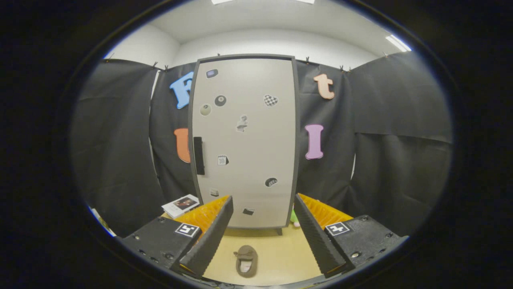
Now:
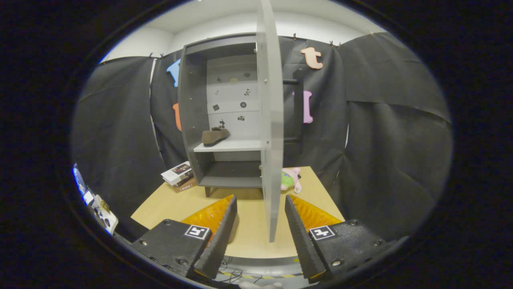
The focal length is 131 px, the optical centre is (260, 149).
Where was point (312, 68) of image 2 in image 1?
[324, 98]
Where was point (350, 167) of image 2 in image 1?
[356, 197]
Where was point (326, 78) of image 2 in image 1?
[336, 109]
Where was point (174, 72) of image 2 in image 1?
[178, 90]
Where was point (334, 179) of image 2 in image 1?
[339, 208]
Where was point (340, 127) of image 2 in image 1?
[347, 159]
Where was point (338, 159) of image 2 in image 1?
[343, 190]
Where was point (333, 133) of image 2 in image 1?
[340, 166]
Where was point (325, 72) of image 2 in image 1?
[336, 102]
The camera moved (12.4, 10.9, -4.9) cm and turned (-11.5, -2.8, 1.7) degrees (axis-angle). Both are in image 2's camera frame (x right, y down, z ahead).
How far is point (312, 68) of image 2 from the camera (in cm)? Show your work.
Same point in image 1: (324, 98)
Lens distortion: too large to triangulate
Depth: about 85.8 cm
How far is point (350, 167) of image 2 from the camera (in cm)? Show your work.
Same point in image 1: (356, 197)
Lens distortion: too large to triangulate
Depth: about 101.4 cm
